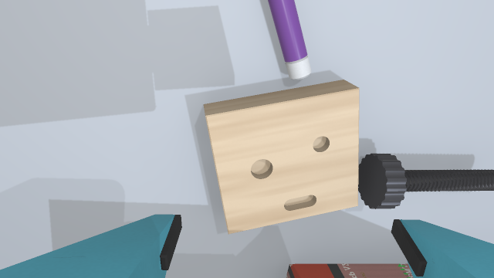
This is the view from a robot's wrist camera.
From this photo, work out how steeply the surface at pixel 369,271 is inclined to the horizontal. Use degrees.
roughly 90°
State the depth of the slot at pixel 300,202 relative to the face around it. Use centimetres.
roughly 0.5 cm
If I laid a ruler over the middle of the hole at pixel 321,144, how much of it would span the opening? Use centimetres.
roughly 0.8 cm
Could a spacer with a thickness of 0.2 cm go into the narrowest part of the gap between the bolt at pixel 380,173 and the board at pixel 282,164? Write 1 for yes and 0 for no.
1
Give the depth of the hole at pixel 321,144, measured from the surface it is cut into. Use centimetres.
roughly 0.4 cm
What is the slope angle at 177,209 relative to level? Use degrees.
roughly 0°
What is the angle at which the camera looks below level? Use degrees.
roughly 65°
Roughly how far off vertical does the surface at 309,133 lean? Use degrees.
roughly 90°
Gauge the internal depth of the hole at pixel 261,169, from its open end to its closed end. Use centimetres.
roughly 0.5 cm
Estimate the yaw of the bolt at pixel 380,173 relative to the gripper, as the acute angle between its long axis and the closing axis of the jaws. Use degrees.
roughly 5°
